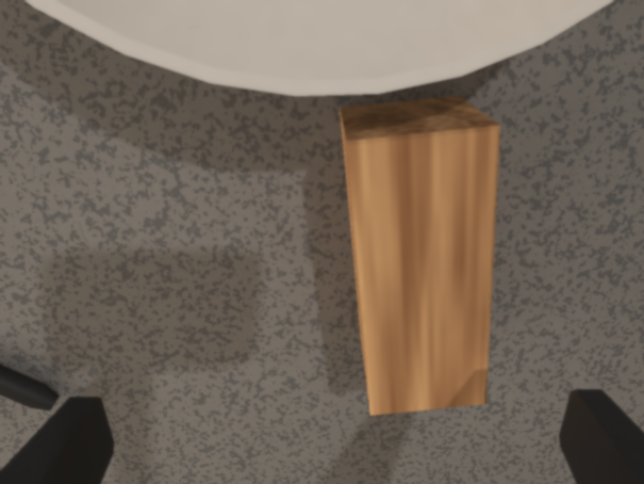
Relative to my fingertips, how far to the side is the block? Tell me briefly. Roughly 0.9 inches to the right.
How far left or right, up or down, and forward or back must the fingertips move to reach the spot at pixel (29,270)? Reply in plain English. Looks like 4.3 inches to the left, 0.0 inches up and 2.8 inches forward.
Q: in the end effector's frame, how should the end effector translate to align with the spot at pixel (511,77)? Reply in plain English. 2.2 inches to the right and 2.6 inches up, then it's aligned.
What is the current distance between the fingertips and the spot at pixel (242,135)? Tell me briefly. About 3.7 inches straight-line.
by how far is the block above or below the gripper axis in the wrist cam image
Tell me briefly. Looks like 1.1 inches up.
